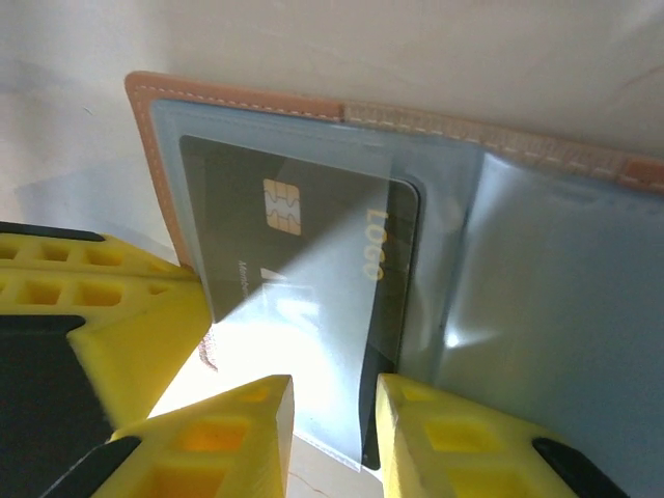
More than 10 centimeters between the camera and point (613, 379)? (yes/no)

no

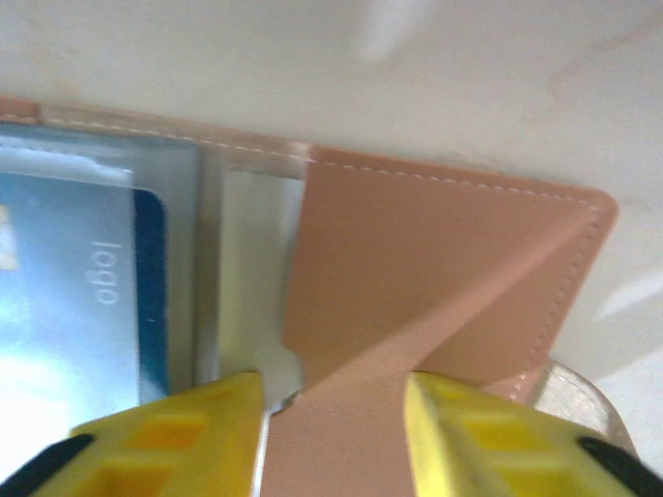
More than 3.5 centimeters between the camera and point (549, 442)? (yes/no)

yes

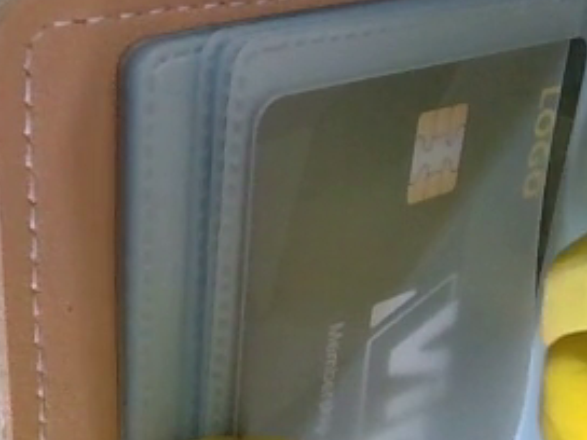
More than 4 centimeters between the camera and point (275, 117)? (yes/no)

yes

